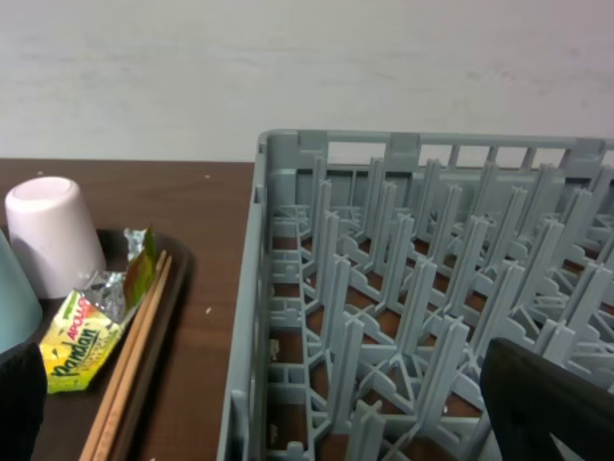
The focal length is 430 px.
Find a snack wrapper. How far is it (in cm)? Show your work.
Position in the image: (97, 310)
Endpoints: (70, 292), (125, 327)
Size in pixels = √((125 − 70)² + (327 − 292)²) = 65 px
Physical size ≈ 4.8 cm
Depth = focal length × physical size ÷ size in pixels = 430 × 4.8 ÷ 65 = 31.8 cm
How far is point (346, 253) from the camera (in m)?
0.407
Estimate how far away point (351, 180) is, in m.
0.446
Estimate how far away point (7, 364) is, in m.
0.083
